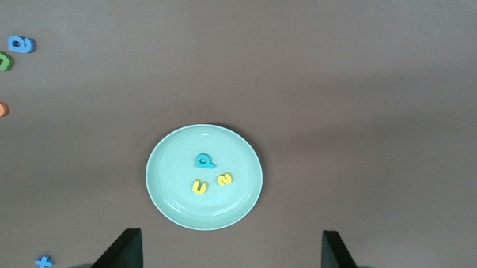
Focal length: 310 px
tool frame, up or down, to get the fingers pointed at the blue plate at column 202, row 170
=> Down
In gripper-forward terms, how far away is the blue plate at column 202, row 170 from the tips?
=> ~37.3 cm
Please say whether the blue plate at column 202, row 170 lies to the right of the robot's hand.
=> No
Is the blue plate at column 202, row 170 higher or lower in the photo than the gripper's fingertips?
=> Higher
